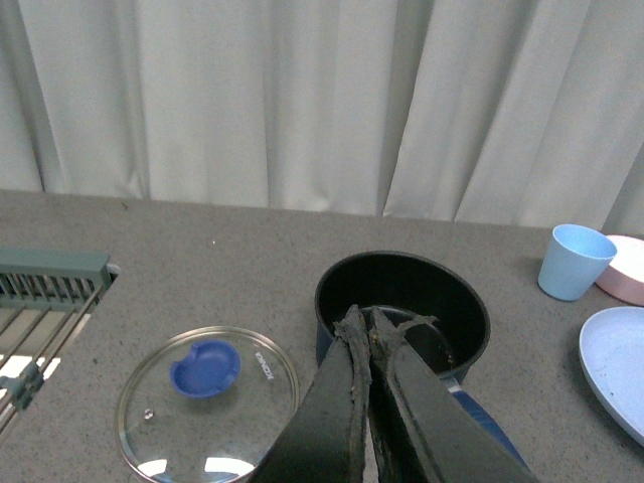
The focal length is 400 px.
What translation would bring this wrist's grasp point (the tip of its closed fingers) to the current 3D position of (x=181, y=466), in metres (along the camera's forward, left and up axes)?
(0.239, 0.130, -0.168)

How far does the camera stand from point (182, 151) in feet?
2.127

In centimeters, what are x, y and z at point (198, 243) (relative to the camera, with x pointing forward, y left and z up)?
(60.9, 18.6, 0.7)

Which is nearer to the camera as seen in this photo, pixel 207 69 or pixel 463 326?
pixel 463 326

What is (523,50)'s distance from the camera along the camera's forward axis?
52.6 cm

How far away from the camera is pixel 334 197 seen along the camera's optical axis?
0.683 m

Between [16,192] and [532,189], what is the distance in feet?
2.938

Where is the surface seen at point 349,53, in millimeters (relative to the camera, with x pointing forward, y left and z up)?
(546, -38, 265)

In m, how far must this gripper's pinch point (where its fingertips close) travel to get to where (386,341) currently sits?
0.018

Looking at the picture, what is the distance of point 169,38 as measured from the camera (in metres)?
0.549

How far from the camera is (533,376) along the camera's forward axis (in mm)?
442

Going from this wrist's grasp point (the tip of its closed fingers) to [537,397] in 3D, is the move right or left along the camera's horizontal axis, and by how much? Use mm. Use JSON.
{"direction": "right", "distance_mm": 217}

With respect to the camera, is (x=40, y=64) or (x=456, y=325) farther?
(x=40, y=64)

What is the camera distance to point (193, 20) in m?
0.532

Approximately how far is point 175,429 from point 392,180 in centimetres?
46.8

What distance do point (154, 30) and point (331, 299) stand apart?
438mm

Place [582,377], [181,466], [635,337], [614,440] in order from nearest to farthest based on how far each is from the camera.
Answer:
1. [181,466]
2. [614,440]
3. [582,377]
4. [635,337]

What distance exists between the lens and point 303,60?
566 mm

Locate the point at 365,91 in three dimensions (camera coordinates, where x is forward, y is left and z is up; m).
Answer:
(0.572, -0.063, 0.224)

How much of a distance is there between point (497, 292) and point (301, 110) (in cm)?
39.0

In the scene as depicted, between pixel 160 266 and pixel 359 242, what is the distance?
297 millimetres

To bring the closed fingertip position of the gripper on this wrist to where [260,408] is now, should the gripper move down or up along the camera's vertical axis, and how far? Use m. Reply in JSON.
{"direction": "down", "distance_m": 0.137}

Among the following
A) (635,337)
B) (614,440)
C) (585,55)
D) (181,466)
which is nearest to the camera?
(181,466)

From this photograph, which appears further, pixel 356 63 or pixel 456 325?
pixel 356 63

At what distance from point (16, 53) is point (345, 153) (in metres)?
0.508

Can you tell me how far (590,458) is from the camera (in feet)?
1.209

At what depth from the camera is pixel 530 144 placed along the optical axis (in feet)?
1.992
